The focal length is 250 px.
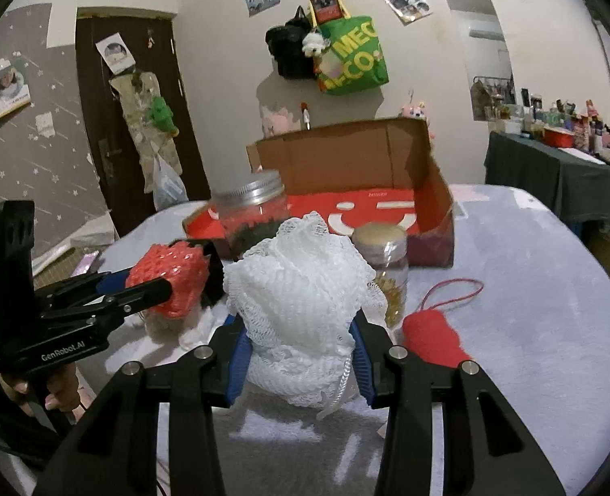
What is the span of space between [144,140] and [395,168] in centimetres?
134.9

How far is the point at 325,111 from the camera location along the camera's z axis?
1.21 metres

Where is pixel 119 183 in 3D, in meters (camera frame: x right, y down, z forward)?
(-0.983, -0.338, 1.025)

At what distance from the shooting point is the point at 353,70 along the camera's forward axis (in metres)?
0.89

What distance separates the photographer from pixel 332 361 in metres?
0.09

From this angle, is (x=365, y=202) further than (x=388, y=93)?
No

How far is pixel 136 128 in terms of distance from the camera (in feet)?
3.42

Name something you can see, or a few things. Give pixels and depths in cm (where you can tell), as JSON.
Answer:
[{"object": "red knitted pouch", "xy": [431, 340], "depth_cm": 13.8}, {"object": "white mesh bath puff", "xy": [296, 302]}, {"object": "open cardboard box", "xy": [365, 172], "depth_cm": 46.3}]

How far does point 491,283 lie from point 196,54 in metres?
1.91

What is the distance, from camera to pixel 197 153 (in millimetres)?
1577

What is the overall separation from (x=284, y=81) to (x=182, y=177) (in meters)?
0.90

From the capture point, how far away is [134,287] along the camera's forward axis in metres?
0.14

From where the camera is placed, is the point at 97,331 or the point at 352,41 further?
the point at 352,41

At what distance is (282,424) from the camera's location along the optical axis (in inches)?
5.25

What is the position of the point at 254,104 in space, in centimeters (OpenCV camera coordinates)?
(-30.2, -86.3, 130.3)

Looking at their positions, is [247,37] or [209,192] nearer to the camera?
[247,37]

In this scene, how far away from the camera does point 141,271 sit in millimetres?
169

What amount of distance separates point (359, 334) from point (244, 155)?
1.60 metres
